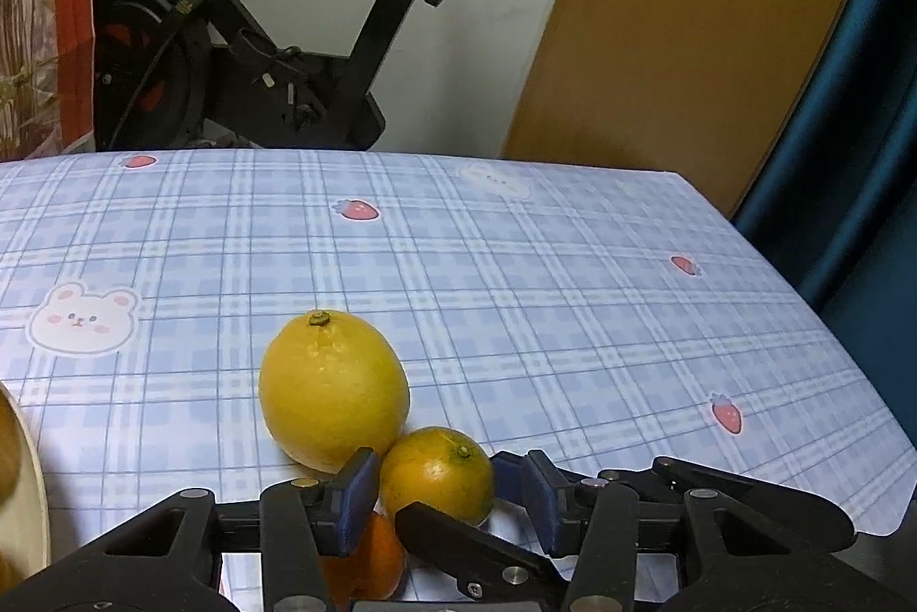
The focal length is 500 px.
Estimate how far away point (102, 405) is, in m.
0.181
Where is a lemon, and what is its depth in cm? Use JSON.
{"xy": [331, 379], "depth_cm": 15.7}
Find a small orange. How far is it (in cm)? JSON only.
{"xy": [373, 571], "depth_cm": 13.6}
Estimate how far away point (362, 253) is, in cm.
29.3
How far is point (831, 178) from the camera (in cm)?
45.9
